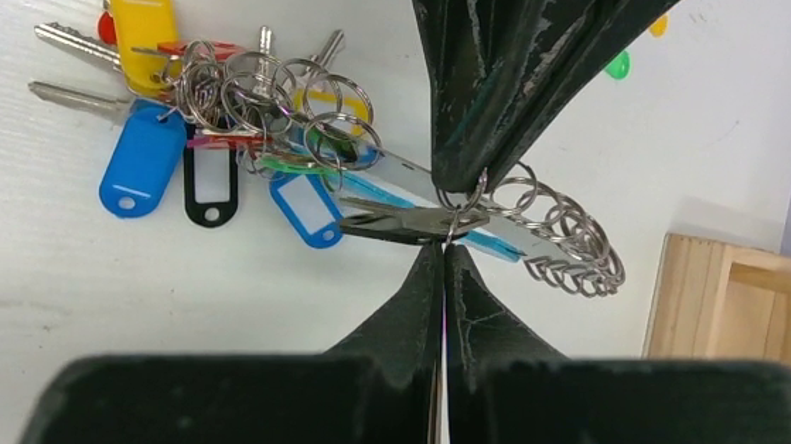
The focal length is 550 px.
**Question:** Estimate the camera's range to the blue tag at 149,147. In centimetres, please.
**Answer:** About 21.4 centimetres

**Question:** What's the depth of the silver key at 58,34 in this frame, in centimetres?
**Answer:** About 20.4 centimetres

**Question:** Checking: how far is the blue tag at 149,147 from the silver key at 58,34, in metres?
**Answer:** About 0.051 metres

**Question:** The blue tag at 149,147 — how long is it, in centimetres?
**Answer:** About 4.7 centimetres

